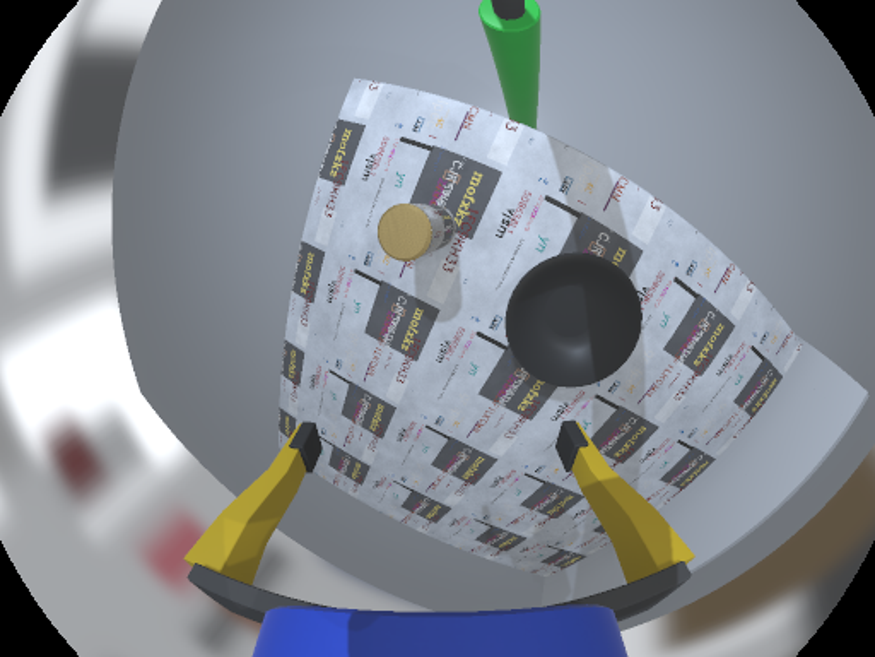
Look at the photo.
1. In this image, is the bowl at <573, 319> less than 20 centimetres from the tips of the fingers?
No.
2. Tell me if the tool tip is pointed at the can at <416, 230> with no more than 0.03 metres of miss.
No.
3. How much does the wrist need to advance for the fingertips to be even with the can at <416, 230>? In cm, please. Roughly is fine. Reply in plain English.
Measured along the approach axis, the fingertips are short of the can at <416, 230> by 24 centimetres.
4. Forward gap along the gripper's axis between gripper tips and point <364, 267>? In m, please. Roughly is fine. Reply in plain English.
Ignoring sideways offset, point <364, 267> is ahead of the fingertips along the gripper's pointing direction by 0.40 metres.
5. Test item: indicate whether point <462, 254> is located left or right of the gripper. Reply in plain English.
To bring the tool in line with point <462, 254>, nudge it right.
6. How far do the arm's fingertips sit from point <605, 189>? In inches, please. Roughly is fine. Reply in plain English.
Point <605, 189> sits 16 inches from the gripper's fingertips.
